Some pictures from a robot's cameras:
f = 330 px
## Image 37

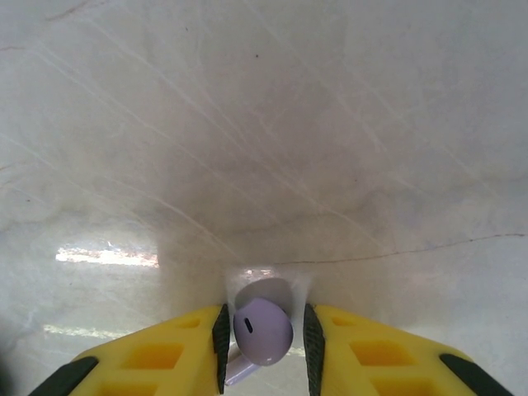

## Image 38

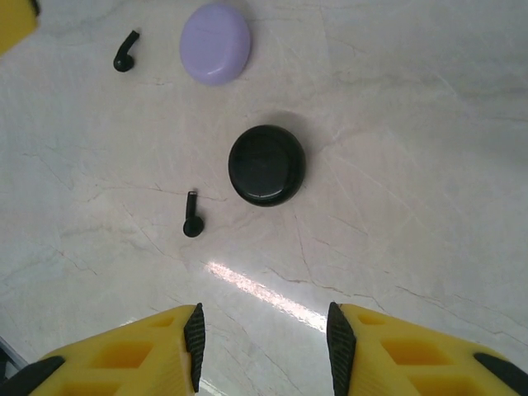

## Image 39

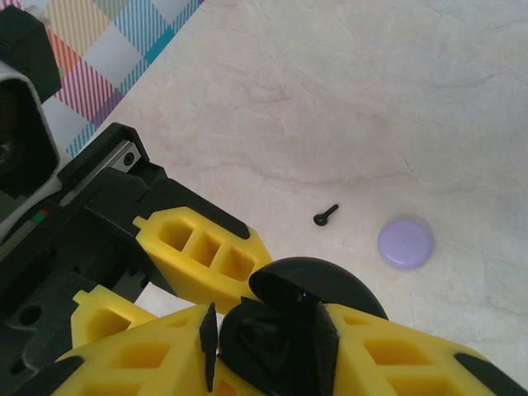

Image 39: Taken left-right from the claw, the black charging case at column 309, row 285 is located 1.2 centimeters right.
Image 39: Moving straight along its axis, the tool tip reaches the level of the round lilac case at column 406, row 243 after 19.3 centimeters.
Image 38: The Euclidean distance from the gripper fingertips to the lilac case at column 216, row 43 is 17.0 centimeters.
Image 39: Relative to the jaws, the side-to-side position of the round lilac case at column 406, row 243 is 13.8 centimeters right.
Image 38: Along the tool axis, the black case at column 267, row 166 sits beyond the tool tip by 11.1 centimeters.
